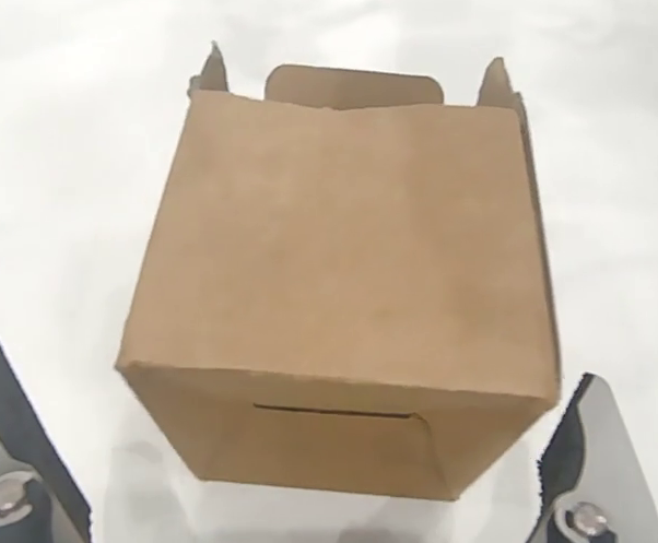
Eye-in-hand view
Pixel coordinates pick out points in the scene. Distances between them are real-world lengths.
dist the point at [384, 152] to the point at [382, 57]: 18.4 cm
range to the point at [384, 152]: 12.6 cm
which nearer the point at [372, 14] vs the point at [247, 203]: the point at [247, 203]
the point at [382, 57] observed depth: 28.9 cm
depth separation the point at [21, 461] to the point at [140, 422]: 8.6 cm
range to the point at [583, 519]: 7.7 cm
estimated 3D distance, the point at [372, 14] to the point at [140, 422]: 25.7 cm
